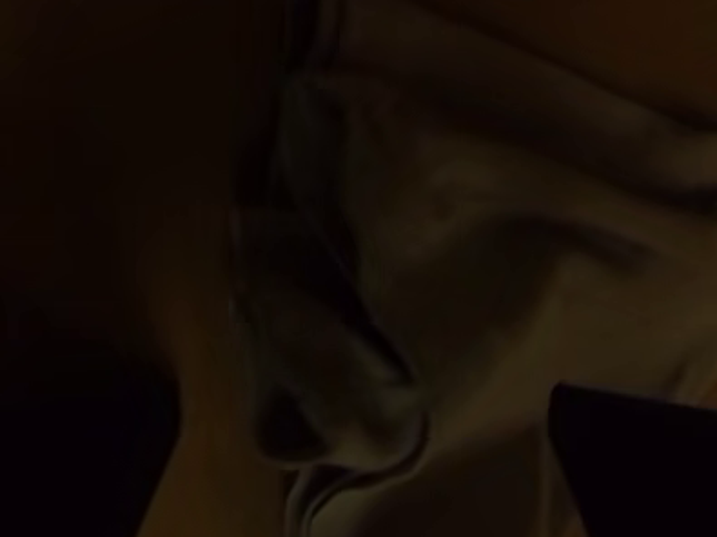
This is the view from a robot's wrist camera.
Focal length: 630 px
**Question:** Okay, point <690, 95> versus point <218, 414>: which one's closer to the camera?
**Answer:** Point <218, 414> is nearer the lens.

**Question:** What distance separates point <703, 55> from the camera?
**Answer:** Point <703, 55> sits about 330 mm away.

**Question:** Point <215, 338> is how far from point <703, 55>?
**Answer:** About 351 mm, straight-line.

**Question:** I want to know how far point <316, 320> is from the camera.
**Answer:** Estimated at 110 mm.

**Question:** How long would a straight line from point <690, 95> to point <51, 234> be?
**Answer:** It comes to 335 mm.

